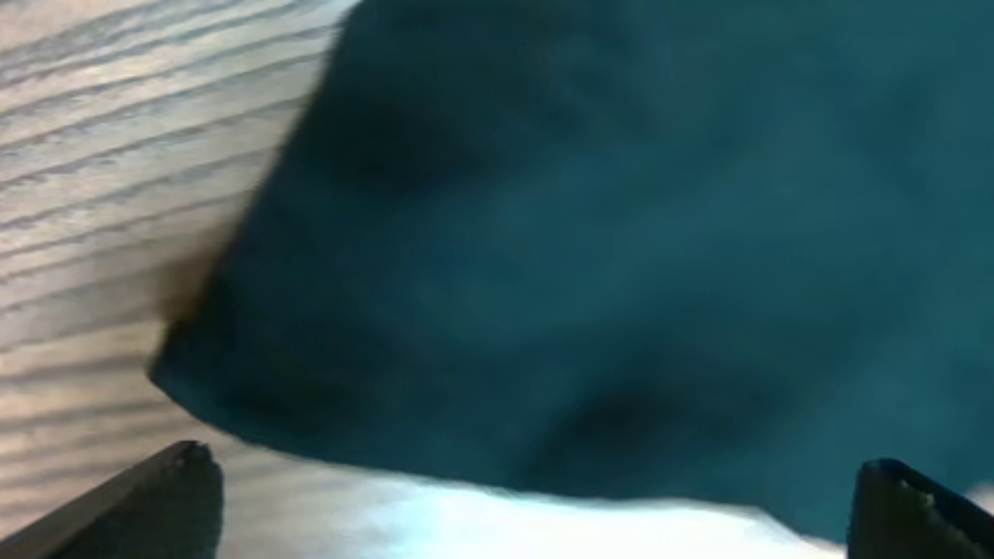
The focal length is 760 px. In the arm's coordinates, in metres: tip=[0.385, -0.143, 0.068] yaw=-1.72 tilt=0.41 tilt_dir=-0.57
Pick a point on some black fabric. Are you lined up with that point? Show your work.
Black fabric: pixel (775, 191)
Spot straight below the gripper: (481, 346)
Offset right in the picture ≈ 0.068 m
Offset up in the picture ≈ 0.034 m
Picture right, in the arm's axes = (cos(yaw), sin(yaw)) = (cos(-1.72), sin(-1.72)) = (-0.149, -0.989)
Picture up, in the arm's axes = (-sin(yaw), cos(yaw)) = (0.989, -0.149)
Move = offset right × picture right + offset up × picture up = 0.068 × (-0.149, -0.989) + 0.034 × (0.989, -0.149) = (0.023, -0.072) m
Goal = tip + move = (0.385, -0.143) + (0.023, -0.072) = (0.408, -0.215) m
Distance to move = √(0.023² + (-0.072)²) = 0.076 m
Lined up (within 0.02 m)? 0.076 ≥ 0.02, so no
